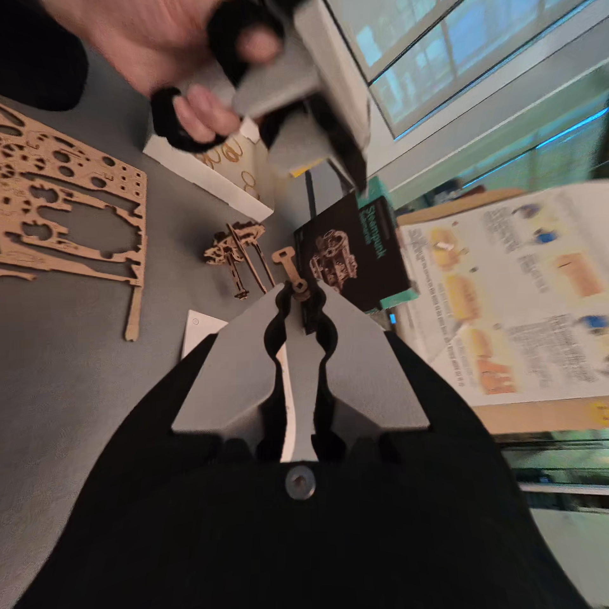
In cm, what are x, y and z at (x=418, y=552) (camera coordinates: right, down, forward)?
(1.9, 4.0, 4.2)

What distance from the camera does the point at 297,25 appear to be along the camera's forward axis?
118 mm

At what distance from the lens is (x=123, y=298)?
0.713 ft

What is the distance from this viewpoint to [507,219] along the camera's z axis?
14.92 inches

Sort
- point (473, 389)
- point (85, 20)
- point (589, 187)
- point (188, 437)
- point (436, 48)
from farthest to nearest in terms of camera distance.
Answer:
point (436, 48), point (589, 187), point (473, 389), point (85, 20), point (188, 437)

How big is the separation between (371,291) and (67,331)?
30.2cm

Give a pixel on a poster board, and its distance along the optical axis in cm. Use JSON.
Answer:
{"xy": [500, 296], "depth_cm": 34.5}

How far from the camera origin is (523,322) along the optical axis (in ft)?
1.065

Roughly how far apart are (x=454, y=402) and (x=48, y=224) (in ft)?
0.906

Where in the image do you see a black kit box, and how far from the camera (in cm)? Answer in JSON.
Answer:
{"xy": [353, 253], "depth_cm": 37.0}

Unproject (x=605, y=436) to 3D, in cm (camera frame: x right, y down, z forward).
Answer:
(429.9, 189.4, 365.5)

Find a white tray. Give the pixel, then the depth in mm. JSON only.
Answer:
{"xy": [211, 178], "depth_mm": 317}

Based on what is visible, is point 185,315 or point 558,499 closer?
point 185,315

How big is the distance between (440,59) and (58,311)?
3569 mm

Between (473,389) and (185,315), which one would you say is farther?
(473,389)

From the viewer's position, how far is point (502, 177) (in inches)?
146.35

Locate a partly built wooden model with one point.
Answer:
(234, 255)

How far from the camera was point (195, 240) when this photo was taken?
0.973 ft

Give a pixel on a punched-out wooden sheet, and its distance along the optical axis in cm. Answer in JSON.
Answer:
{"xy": [69, 217], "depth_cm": 20.6}

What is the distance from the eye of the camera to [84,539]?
0.046 metres

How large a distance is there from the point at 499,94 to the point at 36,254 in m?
3.901

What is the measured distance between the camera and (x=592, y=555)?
2655 millimetres

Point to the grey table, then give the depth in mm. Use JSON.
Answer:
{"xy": [82, 396], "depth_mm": 177}
